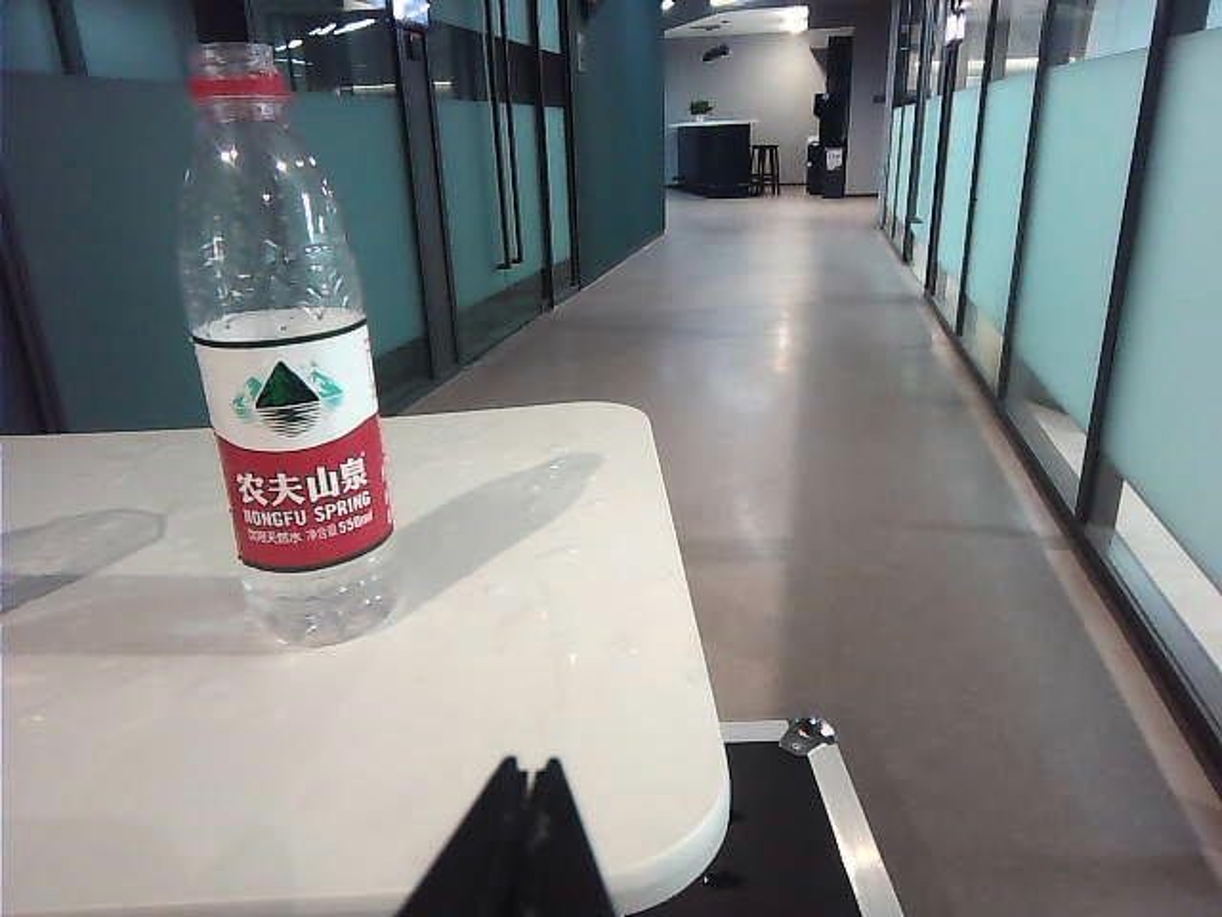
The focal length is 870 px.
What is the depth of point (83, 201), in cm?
206.1
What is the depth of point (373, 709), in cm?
31.8
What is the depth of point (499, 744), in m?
0.297
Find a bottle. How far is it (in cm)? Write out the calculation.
Position in the image: (264, 256)
Edge pixels: (222, 45), (341, 641)
Size in the image = sqrt((341 - 222)^2 + (641 - 45)^2) = 608 px
True size: about 22.5 cm
Depth = focal length * true size / size in the image = 870 * 22.5 / 608 = 32.2 cm
